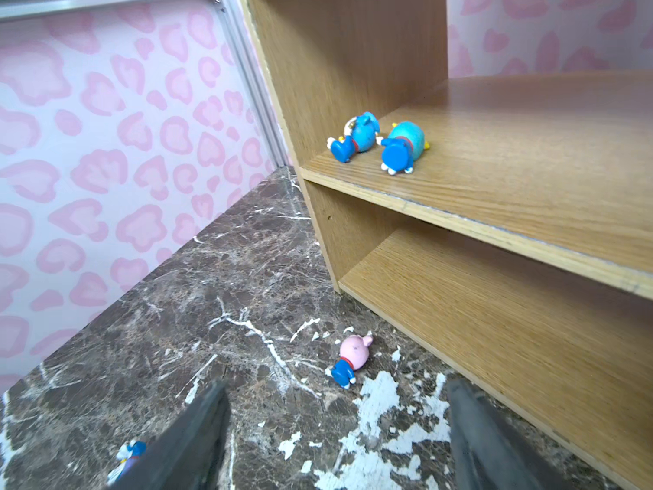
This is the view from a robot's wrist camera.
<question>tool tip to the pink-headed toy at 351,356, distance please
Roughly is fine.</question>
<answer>8 inches.</answer>
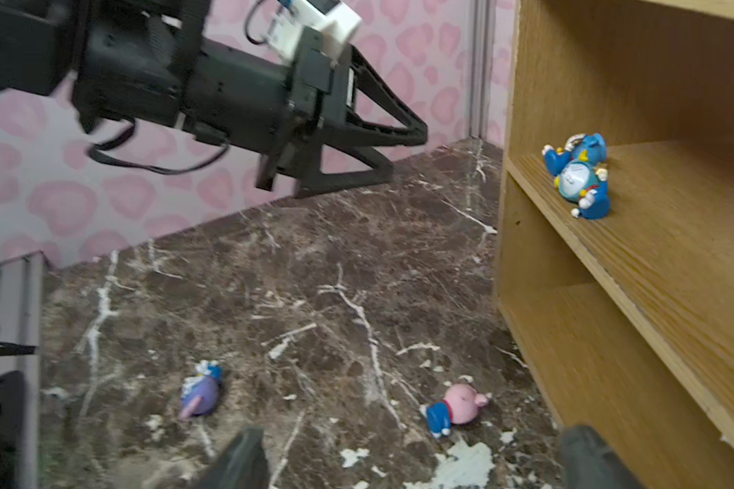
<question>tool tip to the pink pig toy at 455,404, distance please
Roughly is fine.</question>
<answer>12 inches.</answer>
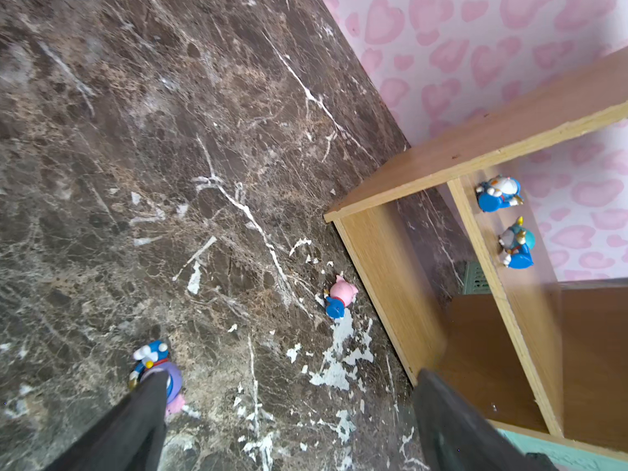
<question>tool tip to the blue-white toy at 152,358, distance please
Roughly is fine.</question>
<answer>6 inches.</answer>
